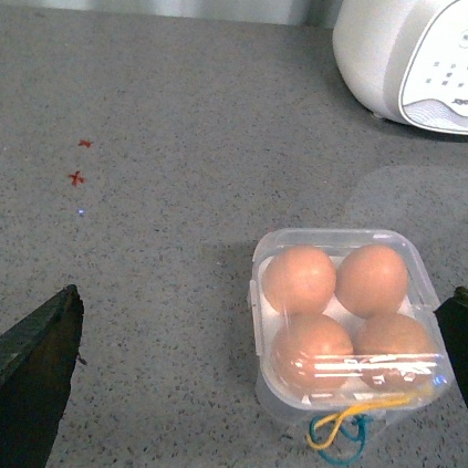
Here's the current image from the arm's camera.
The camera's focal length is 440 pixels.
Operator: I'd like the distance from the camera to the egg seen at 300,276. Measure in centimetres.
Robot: 24.4 cm
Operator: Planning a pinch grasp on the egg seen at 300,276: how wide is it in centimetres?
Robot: 4.2 cm
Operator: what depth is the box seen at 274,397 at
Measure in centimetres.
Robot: 22.6 cm
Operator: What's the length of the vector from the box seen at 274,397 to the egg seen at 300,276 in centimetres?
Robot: 6.5 cm
